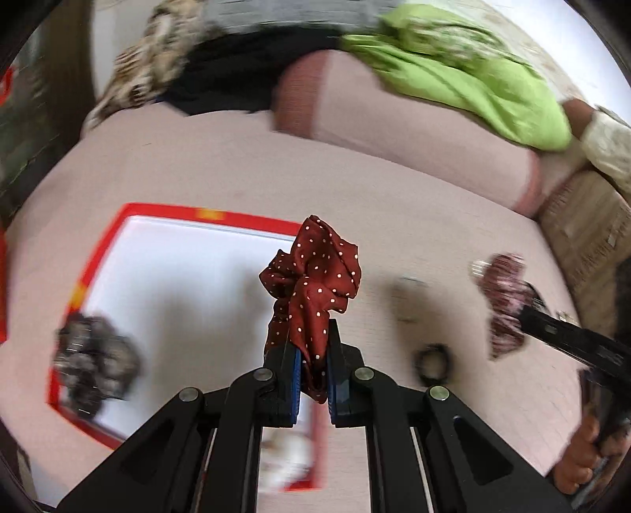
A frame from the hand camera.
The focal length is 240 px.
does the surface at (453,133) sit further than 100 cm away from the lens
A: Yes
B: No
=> B
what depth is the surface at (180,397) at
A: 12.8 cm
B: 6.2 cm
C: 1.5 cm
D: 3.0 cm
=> B
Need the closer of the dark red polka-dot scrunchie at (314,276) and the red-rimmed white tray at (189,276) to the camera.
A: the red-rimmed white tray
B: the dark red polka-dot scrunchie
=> B
